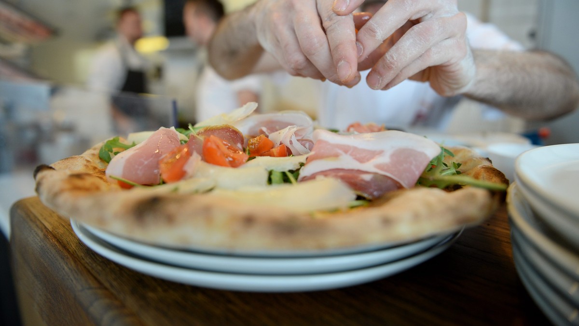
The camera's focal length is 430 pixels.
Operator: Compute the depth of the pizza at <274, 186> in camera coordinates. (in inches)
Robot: Approximately 12.2 in
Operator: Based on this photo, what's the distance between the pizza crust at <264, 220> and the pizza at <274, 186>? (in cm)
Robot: Approximately 6.1 cm
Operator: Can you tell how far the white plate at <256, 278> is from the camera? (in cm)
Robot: Approximately 25.1 cm
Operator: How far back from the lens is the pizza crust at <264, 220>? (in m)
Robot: Approximately 0.251 m
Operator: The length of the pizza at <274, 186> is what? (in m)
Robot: Approximately 0.354 m
